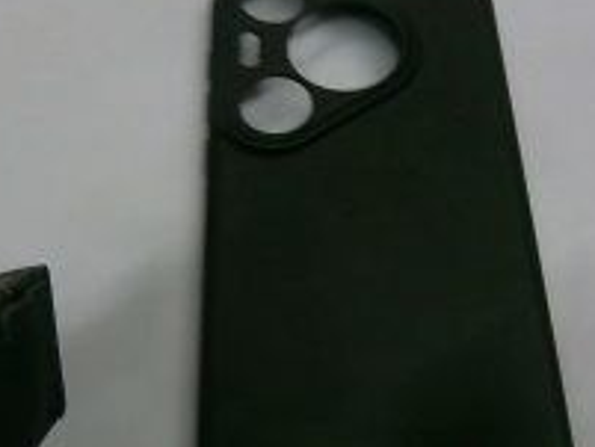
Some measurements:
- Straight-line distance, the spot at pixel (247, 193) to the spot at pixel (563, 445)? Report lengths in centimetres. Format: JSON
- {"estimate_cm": 8.7}
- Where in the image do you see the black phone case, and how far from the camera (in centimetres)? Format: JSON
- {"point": [386, 282], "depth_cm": 14.0}
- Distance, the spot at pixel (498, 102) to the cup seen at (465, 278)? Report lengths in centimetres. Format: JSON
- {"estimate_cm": null}
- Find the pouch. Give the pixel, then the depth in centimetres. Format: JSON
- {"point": null, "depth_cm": null}
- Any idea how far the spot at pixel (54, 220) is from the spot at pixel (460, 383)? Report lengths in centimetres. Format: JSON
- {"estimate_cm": 10.4}
